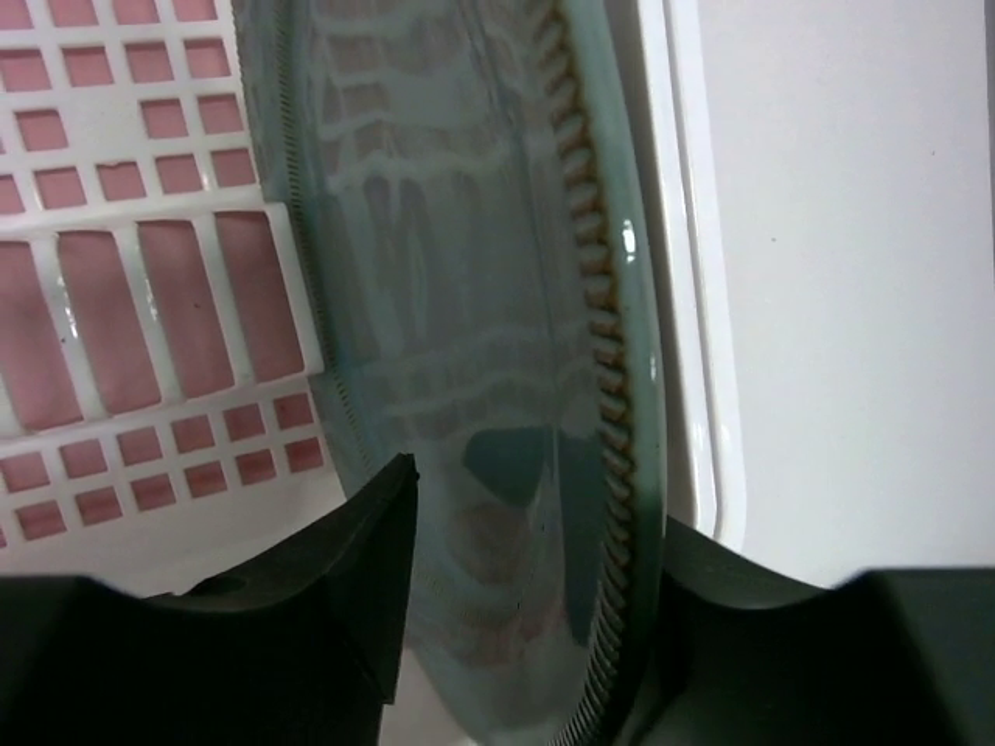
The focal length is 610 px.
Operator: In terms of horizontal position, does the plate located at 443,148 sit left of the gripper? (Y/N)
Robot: Y.
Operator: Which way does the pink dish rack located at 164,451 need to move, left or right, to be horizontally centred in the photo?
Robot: Right.
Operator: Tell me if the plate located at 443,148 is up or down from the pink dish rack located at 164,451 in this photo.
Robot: Up.
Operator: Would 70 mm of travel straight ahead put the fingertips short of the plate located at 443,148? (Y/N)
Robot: N.
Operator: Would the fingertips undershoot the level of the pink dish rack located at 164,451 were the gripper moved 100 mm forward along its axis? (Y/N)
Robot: N.
